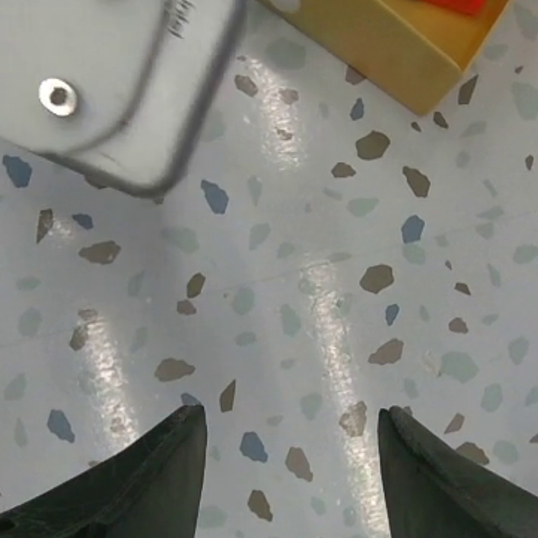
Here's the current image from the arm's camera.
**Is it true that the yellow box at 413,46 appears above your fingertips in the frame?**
Yes.

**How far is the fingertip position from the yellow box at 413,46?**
Around 0.193 metres, I'd say.

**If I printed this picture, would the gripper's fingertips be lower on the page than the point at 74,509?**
No.

